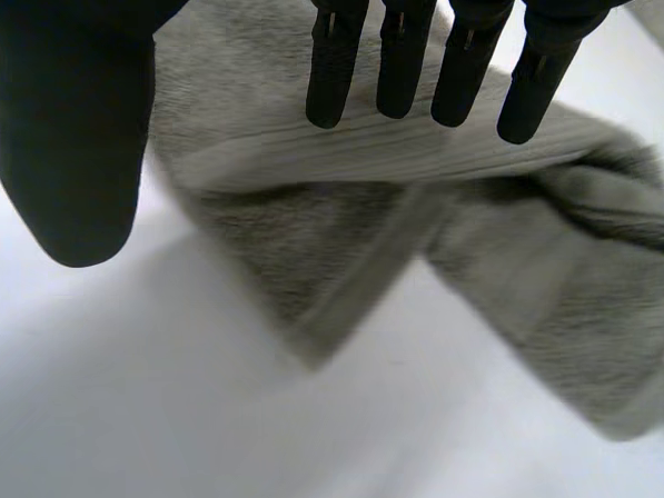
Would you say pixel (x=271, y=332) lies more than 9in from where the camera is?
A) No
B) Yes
A
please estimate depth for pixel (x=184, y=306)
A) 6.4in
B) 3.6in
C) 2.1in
A
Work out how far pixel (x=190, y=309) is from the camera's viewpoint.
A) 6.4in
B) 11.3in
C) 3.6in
A
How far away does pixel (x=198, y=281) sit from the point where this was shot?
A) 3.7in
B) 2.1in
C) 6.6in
C
